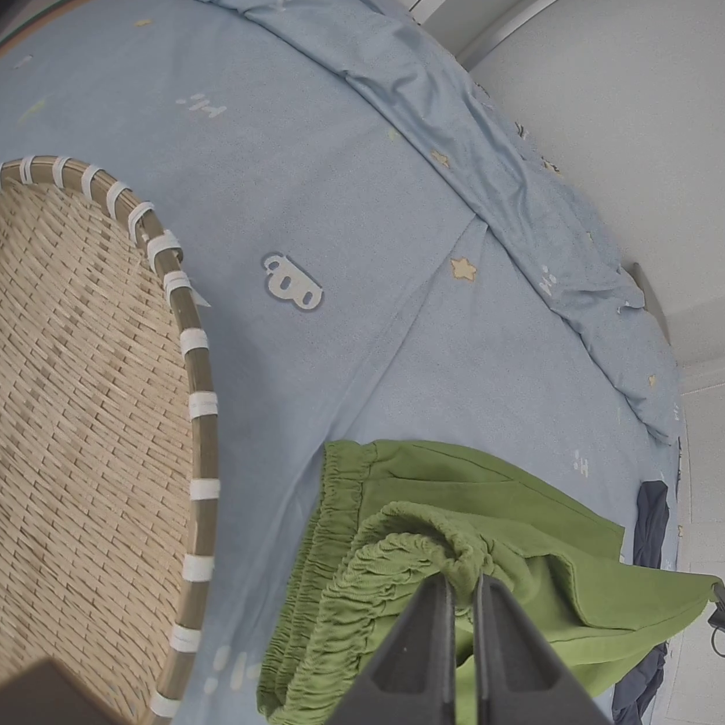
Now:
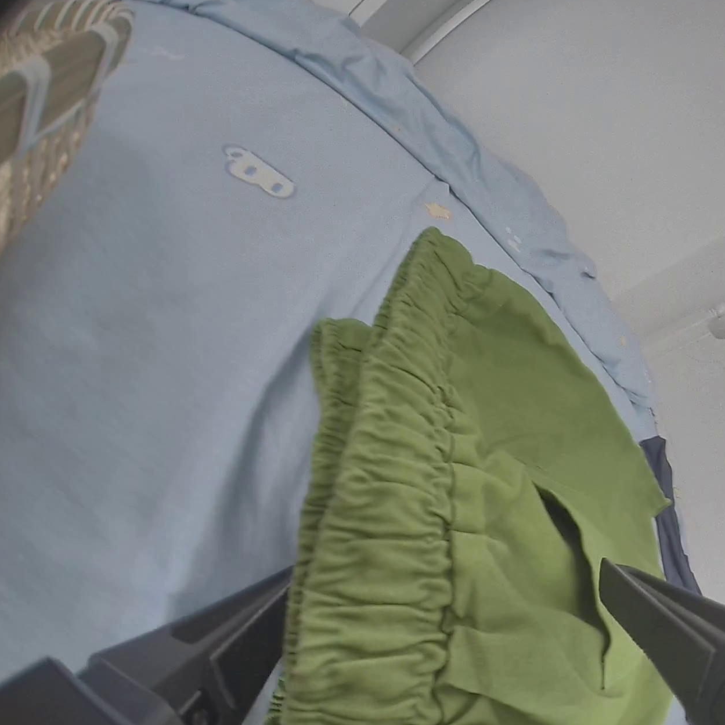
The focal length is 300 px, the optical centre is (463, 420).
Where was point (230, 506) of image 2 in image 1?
[274, 552]
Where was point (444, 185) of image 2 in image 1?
[483, 226]
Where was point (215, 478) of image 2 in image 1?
[267, 539]
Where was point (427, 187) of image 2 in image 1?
[460, 238]
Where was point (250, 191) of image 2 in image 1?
[284, 309]
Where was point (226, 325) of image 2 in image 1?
[271, 447]
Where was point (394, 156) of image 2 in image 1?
[432, 204]
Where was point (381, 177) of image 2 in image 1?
[409, 245]
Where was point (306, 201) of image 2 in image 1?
[330, 310]
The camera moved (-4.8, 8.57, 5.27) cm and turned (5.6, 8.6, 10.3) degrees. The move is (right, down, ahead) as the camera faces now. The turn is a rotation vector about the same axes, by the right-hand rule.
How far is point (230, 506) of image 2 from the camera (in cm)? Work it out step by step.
Match in image 1: (274, 552)
Lens distortion: too large to triangulate
Depth ≈ 6.9 cm
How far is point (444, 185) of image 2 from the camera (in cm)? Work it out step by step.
Match in image 1: (483, 226)
Lens distortion: too large to triangulate
Depth ≈ 33.5 cm
